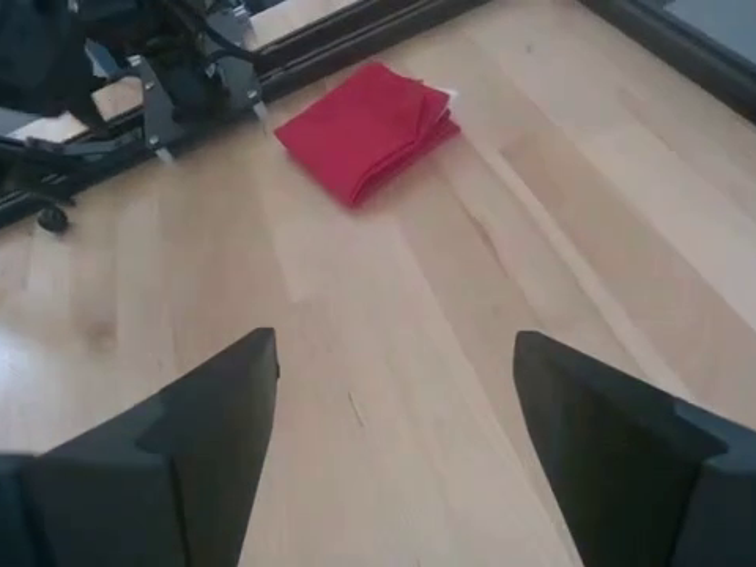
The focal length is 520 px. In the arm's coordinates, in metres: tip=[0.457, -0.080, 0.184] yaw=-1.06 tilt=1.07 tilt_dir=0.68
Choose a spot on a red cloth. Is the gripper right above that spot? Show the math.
Red cloth: at (377, 123)
Going straight down, the gripper lands at: (481, 556)
Offset right in the image ≈ -0.028 m
Offset up in the image ≈ 0.307 m
Image right, in the arm's axes = (cos(yaw), sin(yaw)) = (cos(-1.06), sin(-1.06)) = (0.489, -0.872)
Image up, in the arm's axes = (-sin(yaw), cos(yaw)) = (0.872, 0.489)
Move = offset right × image right + offset up × image up = -0.028 × (0.489, -0.872) + 0.307 × (0.872, 0.489) = (0.254, 0.175) m
Target = tip + move = (0.457, -0.080) + (0.254, 0.175) = (0.711, 0.095) m
Length of the move = √(0.254² + 0.175²) = 0.308 m
Lined up (within 0.02 m)? 0.308 ≥ 0.02, so no
